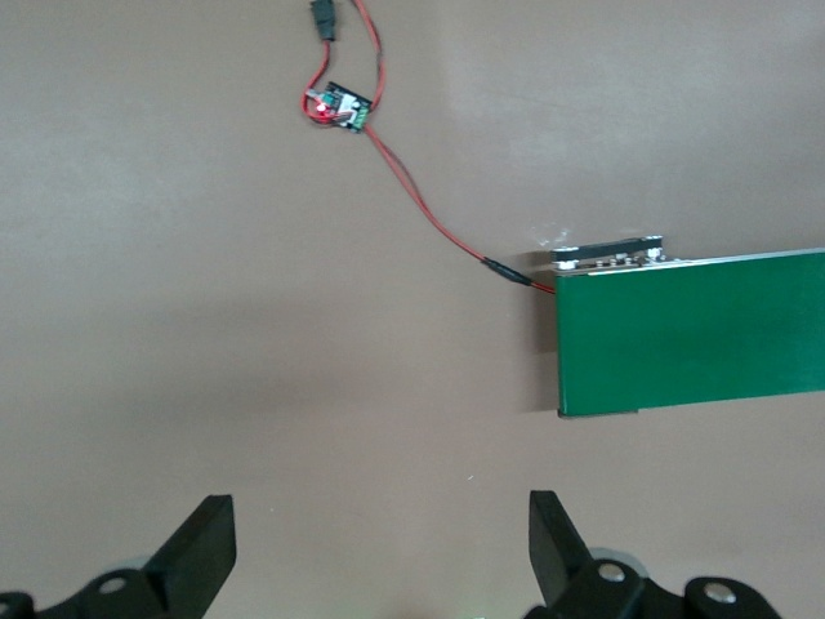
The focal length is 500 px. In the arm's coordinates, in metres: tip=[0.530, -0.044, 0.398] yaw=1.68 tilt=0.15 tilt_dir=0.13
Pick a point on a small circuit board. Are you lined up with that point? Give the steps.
Small circuit board: pixel (339, 99)
Going straight down, the gripper lands at: (406, 286)
Gap right in the picture ~ -0.063 m
Gap up in the picture ~ 0.195 m
Picture right, in the arm's axes = (cos(yaw), sin(yaw)) = (cos(1.68), sin(1.68)) = (-0.109, 0.994)
Picture up, in the arm's axes = (-sin(yaw), cos(yaw)) = (-0.994, -0.109)
Move = gap right * picture right + gap up * picture up = -0.063 * (-0.109, 0.994) + 0.195 * (-0.994, -0.109) = (-0.187, -0.084) m
Target = tip + move = (0.530, -0.044) + (-0.187, -0.084) = (0.343, -0.128) m
Length of the move = sqrt((-0.187)**2 + (-0.084)**2) = 0.205 m
Lined up (within 0.02 m)? 0.205 >= 0.02, so no
